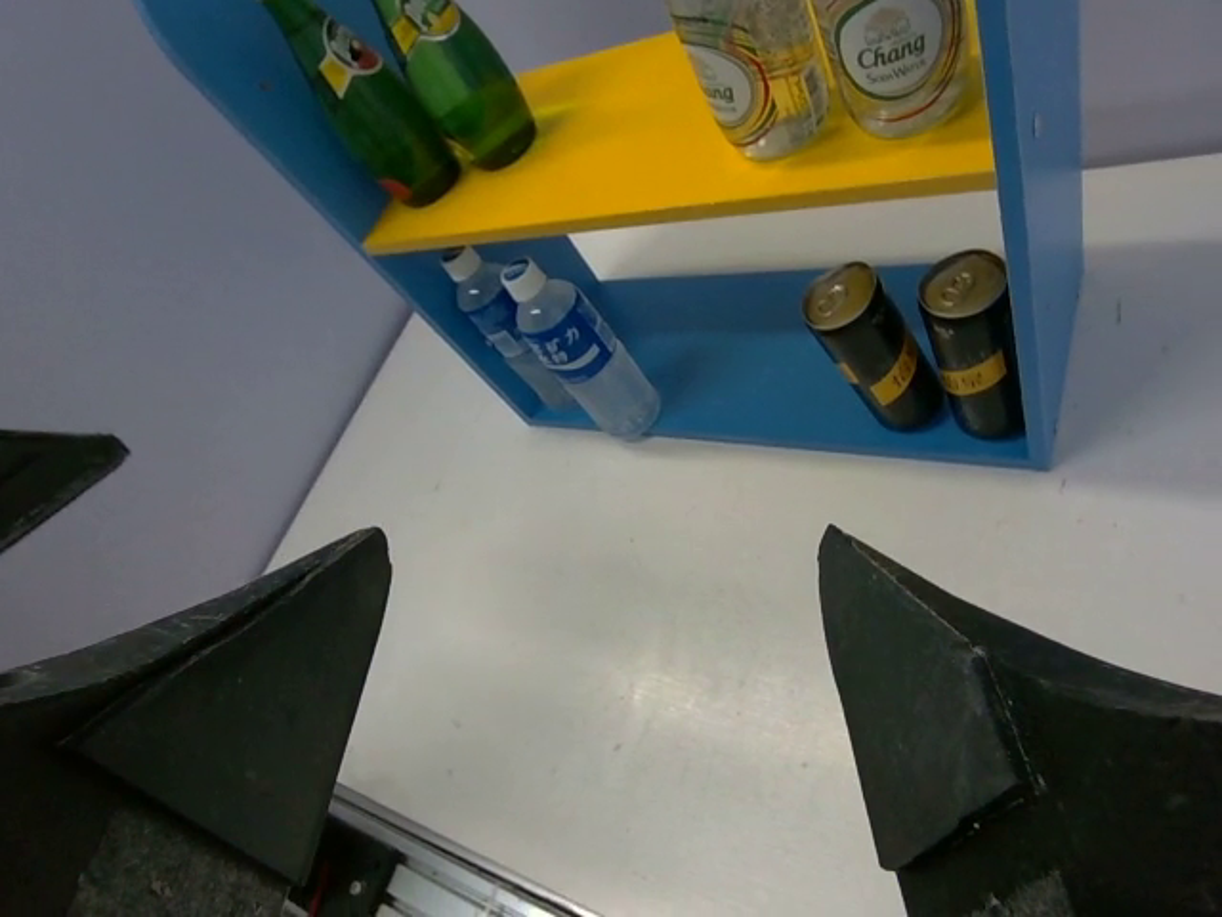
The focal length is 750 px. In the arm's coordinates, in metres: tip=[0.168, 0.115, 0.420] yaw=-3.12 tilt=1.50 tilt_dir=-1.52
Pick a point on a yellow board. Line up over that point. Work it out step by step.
Yellow board: at (631, 151)
Where the gripper would land: (939, 839)
Offset right in the image: about -0.067 m
Offset up in the image: about 0.382 m
Image right, in the arm's axes = (cos(yaw), sin(yaw)) = (cos(-3.12), sin(-3.12)) = (-1.000, -0.022)
Image up, in the arm's axes = (-sin(yaw), cos(yaw)) = (0.022, -1.000)
Move = offset right * image right + offset up * image up = -0.067 * (-1.000, -0.022) + 0.382 * (0.022, -1.000) = (0.075, -0.381) m
Goal = tip + move = (0.168, 0.115) + (0.075, -0.381) = (0.243, -0.266) m
Distance to move = sqrt(0.075^2 + (-0.381)^2) = 0.388 m
Already lined up (within 0.02 m)? 0.388 >= 0.02, so no
